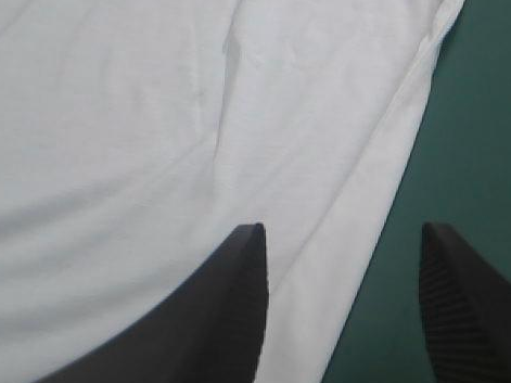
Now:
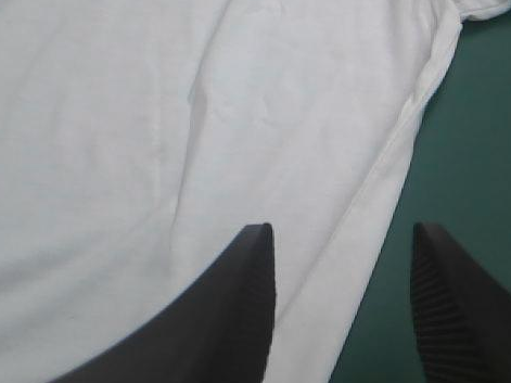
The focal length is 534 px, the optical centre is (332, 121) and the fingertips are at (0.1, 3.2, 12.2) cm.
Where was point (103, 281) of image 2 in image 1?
[152, 205]
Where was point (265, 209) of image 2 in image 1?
[297, 141]
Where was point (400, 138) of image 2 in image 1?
[419, 70]
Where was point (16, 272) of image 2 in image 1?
[74, 200]
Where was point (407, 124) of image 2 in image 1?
[424, 58]
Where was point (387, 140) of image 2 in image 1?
[406, 73]
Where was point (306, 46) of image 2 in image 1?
[328, 0]
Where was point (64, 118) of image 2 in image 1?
[111, 71]
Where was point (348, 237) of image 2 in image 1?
[375, 157]
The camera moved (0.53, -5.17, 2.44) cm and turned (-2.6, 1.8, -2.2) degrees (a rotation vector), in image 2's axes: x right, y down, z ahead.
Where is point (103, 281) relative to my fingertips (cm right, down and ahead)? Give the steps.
Match in image 1: (152, 205)
Lens distortion: small
Without the rotation = (152, 205) rotated by (2.6, -1.8, 2.2) degrees = (132, 174)
Shift in y = 174 - 281 = -107 px
Pixels from centre = 174 - 121 = 53 px
Depth = (focal length * move down - pixels from centre * move ahead) / shift = (534 * (-5.17) - 53 * 2.44) / (-107) = (-2760.78 - 129.32) / (-107) = -2890.1 / (-107) = 27.0 cm
Right of the camera = (x - centre x) * depth / focal length = (103 - 332) * 27.0 / 534 = -11.6 cm
Down from the camera = (y - centre y) * depth / focal length = (281 - 121) * 27.0 / 534 = 8.1 cm
From the fingertips = (right, down, depth) - fingertips = (-11.6, 8.1, 27.0) - (0.1, 3.2, 12.2) = (-11.7, 4.9, 14.8) cm
Would closing now pinch that exact spot? no
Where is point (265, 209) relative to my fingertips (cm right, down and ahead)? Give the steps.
Match in image 1: (297, 141)
Lens distortion: small
Without the rotation = (297, 141) rotated by (2.6, -1.8, 2.2) degrees = (280, 115)
Shift in y = 115 - 209 = -94 px
Pixels from centre = 115 - 121 = -6 px
Depth = (focal length * move down - pixels from centre * move ahead) / shift = (534 * (-5.17) - (-6) * 2.44) / (-94) = (-2760.78 - (-14.64)) / (-94) = -2746.14 / (-94) = 29.2 cm
Right of the camera = (x - centre x) * depth / focal length = (265 - 332) * 29.2 / 534 = -3.7 cm
Down from the camera = (y - centre y) * depth / focal length = (209 - 121) * 29.2 / 534 = 4.8 cm
From the fingertips = (right, down, depth) - fingertips = (-3.7, 4.8, 29.2) - (0.1, 3.2, 12.2) = (-3.8, 1.6, 17.0) cm
Would closing now pinch that exact spot? no
